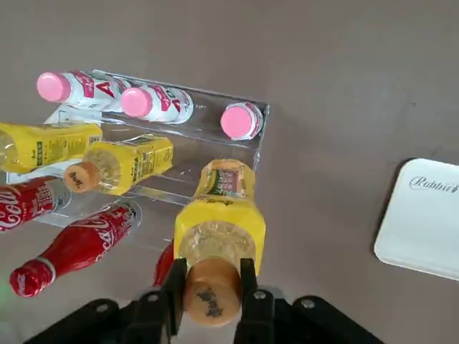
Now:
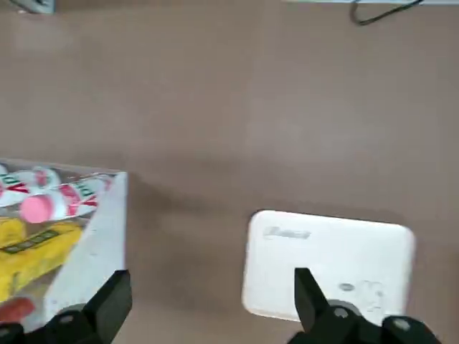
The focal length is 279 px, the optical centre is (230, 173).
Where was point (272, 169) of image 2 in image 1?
[435, 114]
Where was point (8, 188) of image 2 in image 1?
[172, 102]
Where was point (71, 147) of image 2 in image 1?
[210, 70]
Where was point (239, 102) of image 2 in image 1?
[415, 36]
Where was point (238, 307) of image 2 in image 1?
[367, 254]
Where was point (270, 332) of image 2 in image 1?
[395, 282]
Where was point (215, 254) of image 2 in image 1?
[353, 199]
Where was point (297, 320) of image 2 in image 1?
[429, 273]
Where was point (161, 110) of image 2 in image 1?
[322, 38]
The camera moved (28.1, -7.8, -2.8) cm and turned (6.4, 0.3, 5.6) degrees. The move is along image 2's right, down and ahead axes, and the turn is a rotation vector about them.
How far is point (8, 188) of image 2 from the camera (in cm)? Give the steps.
Same point in image 1: (172, 102)
Lens distortion: small
With the camera's turn undone = (172, 102) rotated by (-6.4, -0.3, -5.6) degrees = (167, 140)
Shift in x = 167 - 8 = 159 px
Pixels from centre = 167 - 230 = -63 px
Depth = (focal length * move right - pixels from centre * move ahead) / shift = (279 * 28.1 - (-63) * (-2.8)) / 159 = (7839.9 - 176.4) / 159 = 7663.5 / 159 = 48.2 cm
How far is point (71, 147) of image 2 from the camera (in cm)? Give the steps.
Same point in image 1: (210, 70)
Lens distortion: small
With the camera's turn undone = (210, 70) rotated by (-6.4, -0.3, -5.6) degrees = (201, 106)
Shift in x = 201 - 71 = 130 px
Pixels from centre = 201 - 230 = -29 px
Depth = (focal length * move right - pixels from centre * move ahead) / shift = (279 * 28.1 - (-29) * (-2.8)) / 130 = (7839.9 - 81.2) / 130 = 7758.7 / 130 = 59.7 cm
